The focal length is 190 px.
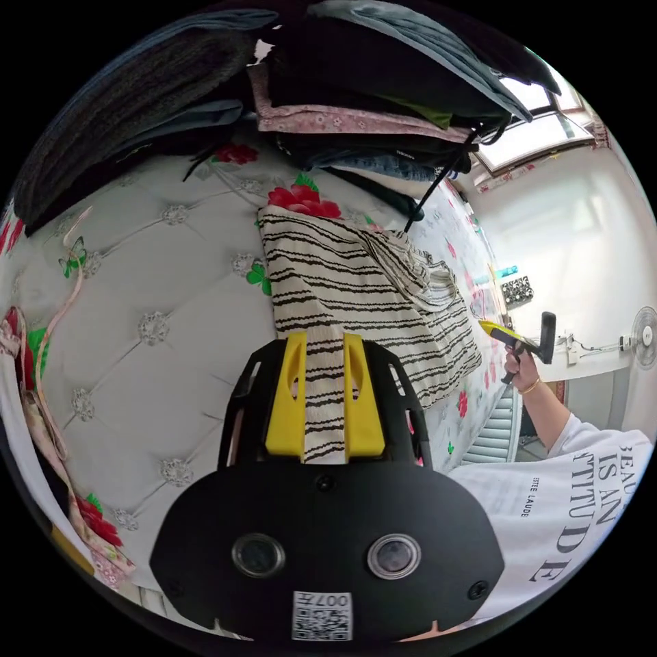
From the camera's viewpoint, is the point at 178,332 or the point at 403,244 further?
the point at 403,244

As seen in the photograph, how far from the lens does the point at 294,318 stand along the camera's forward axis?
20.3cm

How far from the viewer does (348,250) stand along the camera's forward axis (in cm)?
27.4

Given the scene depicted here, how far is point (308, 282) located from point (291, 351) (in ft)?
0.460

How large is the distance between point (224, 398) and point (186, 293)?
0.358 feet

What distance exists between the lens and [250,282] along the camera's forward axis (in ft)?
0.639

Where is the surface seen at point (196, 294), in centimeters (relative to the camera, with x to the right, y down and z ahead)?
(-13.3, -3.9, 16.0)

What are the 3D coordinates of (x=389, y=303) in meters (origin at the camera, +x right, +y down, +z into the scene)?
(0.089, -0.047, 0.289)

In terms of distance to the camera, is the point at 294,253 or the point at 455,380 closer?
the point at 294,253

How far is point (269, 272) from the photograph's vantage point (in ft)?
0.677

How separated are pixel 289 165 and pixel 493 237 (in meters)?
2.285

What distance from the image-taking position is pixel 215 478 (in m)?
0.043

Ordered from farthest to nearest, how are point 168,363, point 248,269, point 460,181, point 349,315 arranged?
point 460,181 > point 349,315 > point 248,269 > point 168,363

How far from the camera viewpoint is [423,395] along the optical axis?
28.4 centimetres

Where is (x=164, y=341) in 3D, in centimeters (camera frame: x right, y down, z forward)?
(-15.3, 0.7, 13.7)

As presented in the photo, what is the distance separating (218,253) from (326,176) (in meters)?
0.272

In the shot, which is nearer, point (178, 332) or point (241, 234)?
point (178, 332)

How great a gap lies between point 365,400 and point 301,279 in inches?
6.54

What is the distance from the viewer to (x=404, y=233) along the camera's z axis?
0.349 m

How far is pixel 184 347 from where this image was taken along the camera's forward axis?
0.484ft

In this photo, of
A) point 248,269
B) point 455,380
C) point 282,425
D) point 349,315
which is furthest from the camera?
point 455,380

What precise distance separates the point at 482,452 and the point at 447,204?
1.210m

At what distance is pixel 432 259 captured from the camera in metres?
0.472
